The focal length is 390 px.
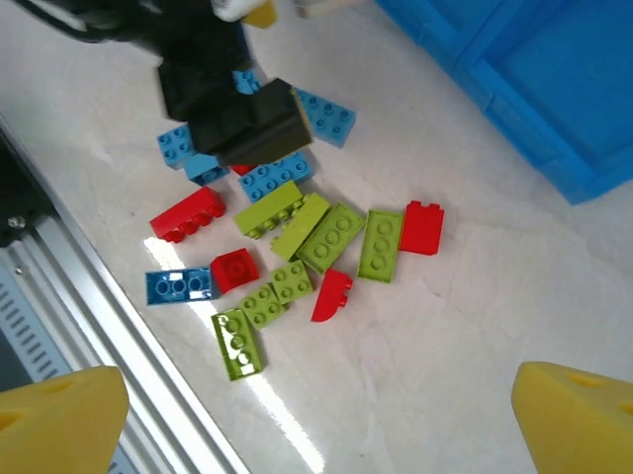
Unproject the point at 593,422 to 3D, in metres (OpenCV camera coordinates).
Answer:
(0.049, 0.032, 0.068)

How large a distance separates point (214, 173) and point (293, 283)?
0.131m

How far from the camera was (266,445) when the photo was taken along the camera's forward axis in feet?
1.171

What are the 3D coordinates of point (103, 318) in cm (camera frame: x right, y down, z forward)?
(-21.0, 8.1, 38.8)

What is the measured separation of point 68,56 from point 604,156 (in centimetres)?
54.4

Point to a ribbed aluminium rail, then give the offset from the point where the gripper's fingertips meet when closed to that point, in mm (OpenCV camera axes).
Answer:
[89, 257], offset (-230, -16, 303)

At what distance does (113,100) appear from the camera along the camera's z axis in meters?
0.409

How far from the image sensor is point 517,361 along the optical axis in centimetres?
33.7

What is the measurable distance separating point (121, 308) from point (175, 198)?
122 mm

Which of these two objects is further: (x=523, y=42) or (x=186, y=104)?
(x=523, y=42)

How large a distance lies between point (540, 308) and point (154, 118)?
414 millimetres

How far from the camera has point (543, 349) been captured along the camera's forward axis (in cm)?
33.6

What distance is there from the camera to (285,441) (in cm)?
35.5

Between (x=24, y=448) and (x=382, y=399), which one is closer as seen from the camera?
(x=24, y=448)

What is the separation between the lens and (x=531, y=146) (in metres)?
0.315

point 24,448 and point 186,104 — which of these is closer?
point 24,448

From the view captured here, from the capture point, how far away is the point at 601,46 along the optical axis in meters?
0.350

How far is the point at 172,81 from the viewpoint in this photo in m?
0.215

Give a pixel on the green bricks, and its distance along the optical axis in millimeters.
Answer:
[331, 237], 358 millimeters
